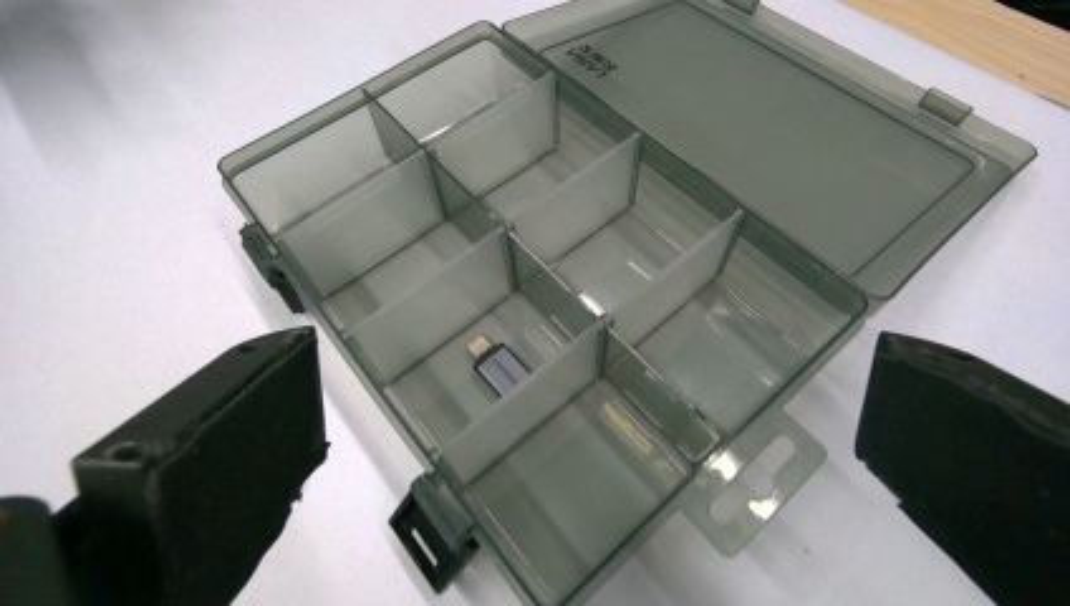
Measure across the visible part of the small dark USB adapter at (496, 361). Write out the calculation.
Actual size ≈ 1.5 cm
Edge pixels: (480, 376), (510, 349)
Size in pixels = sqrt((510 - 480)^2 + (376 - 349)^2) = 40 px
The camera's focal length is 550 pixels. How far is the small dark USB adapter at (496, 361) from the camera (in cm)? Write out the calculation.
Distance from the camera = focal length * actual size / size in pixels = 550 * 1.5 / 40 = 20.6 cm
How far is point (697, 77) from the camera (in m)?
0.268
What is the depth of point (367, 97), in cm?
22.3
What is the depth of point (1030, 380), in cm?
19.1
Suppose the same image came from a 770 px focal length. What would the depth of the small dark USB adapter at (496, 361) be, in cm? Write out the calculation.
Distance from the camera = focal length * actual size / size in pixels = 770 * 1.5 / 40 = 28.9 cm
